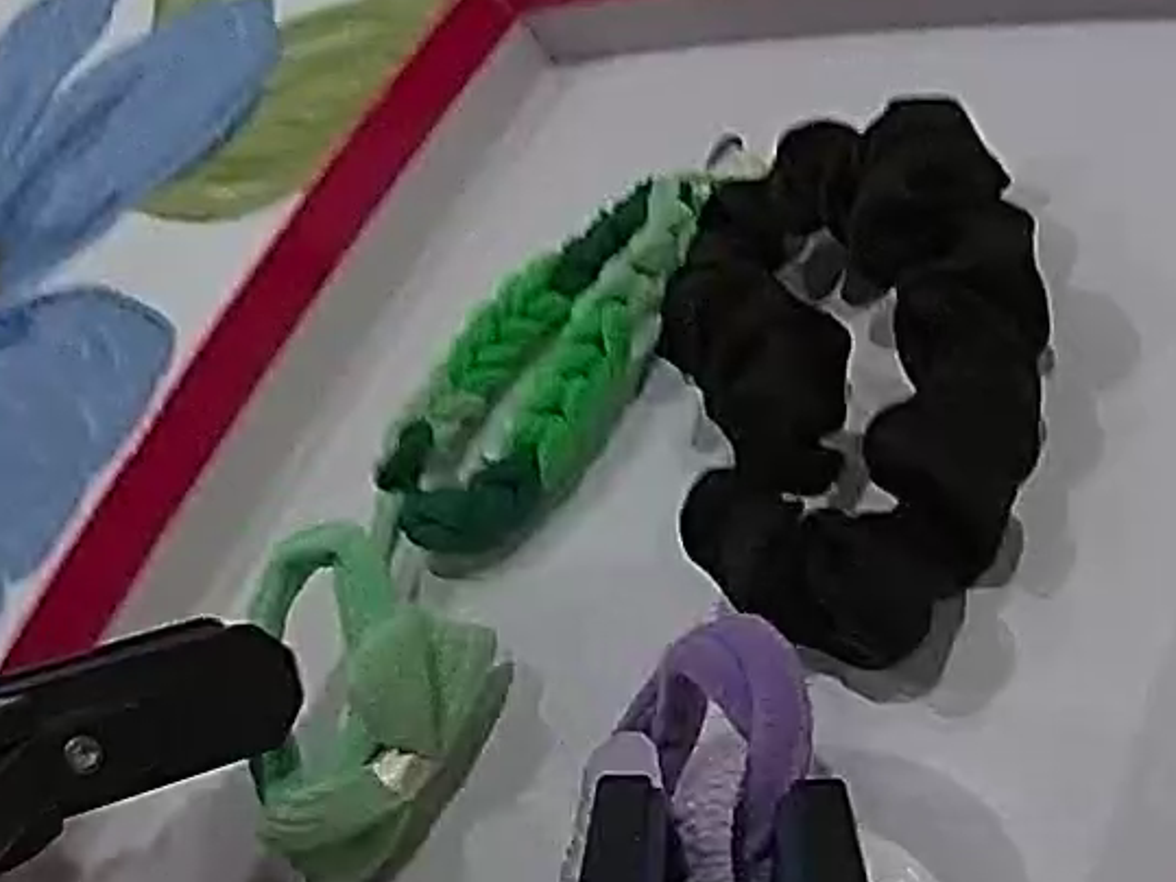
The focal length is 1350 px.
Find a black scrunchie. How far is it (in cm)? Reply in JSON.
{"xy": [910, 197], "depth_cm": 18.0}
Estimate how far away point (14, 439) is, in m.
0.296
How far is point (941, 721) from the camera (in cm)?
15.9
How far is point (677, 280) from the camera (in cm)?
20.5
